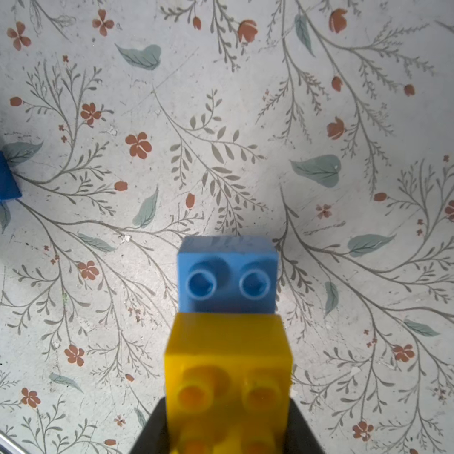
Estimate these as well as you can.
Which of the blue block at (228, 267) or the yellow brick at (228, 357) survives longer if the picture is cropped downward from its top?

the yellow brick

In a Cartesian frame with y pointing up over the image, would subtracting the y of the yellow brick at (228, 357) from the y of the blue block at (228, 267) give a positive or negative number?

positive

